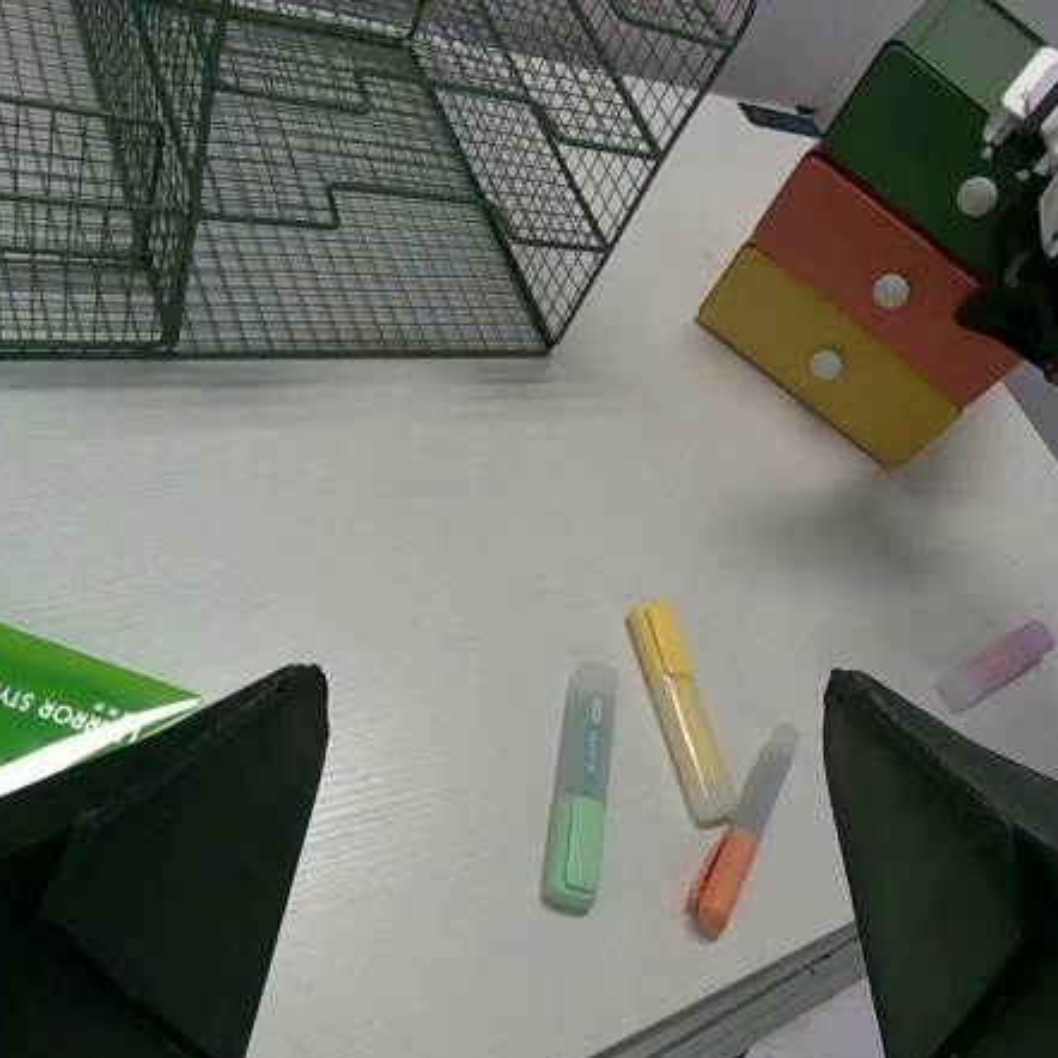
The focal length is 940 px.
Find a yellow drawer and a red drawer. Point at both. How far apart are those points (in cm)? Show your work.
Yellow drawer: at (762, 312), depth: about 64.5 cm
Red drawer: at (827, 233), depth: about 59.4 cm
Offset across the image: about 4.8 cm
Depth offset = 64.5 - 59.4 = 5.1 cm
Total distance = sqrt(offset across the image^2 + depth offset^2) = sqrt(4.8^2 + 5.1^2) = 7.0 cm
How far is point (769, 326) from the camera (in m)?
0.650
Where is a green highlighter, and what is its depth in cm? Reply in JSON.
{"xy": [570, 867], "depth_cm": 40.1}
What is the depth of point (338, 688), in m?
0.412
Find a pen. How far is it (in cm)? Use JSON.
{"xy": [726, 872], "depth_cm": 42.9}
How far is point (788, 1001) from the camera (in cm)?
42.8
